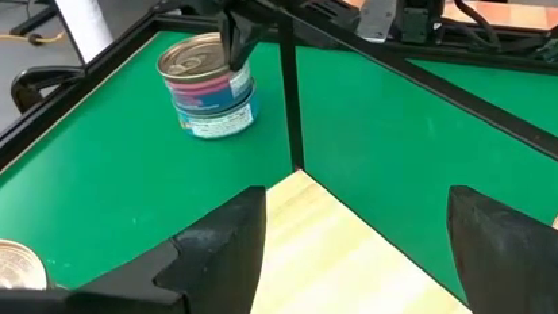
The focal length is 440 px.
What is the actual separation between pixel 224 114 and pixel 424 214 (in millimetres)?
208

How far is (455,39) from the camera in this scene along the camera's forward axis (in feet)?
1.673

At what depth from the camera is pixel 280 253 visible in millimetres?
293

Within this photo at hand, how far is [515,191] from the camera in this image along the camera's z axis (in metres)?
0.357

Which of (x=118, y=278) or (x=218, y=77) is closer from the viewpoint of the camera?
(x=118, y=278)

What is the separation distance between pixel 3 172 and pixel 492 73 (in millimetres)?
523

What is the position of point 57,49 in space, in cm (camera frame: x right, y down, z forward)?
(-109.2, -53.7, 223.9)

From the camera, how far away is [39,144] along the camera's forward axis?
1.567 feet

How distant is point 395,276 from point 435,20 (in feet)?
1.110

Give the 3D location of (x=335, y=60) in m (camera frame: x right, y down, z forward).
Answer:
(0.070, -0.119, 0.528)

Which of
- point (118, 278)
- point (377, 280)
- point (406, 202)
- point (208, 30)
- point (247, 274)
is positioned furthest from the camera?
point (208, 30)

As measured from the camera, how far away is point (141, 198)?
40.4cm

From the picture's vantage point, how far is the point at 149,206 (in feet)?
1.300

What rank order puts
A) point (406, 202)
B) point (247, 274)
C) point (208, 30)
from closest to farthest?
point (247, 274) → point (406, 202) → point (208, 30)

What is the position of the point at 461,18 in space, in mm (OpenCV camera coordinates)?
(245, -186, 555)

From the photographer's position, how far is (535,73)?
467 millimetres

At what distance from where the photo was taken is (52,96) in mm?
512

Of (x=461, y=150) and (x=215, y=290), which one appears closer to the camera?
(x=215, y=290)

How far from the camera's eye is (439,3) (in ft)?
1.566

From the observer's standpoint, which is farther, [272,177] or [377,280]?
[272,177]

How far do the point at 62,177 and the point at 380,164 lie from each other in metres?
0.300

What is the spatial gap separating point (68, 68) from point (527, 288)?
0.558 meters

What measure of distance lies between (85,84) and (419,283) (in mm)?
446
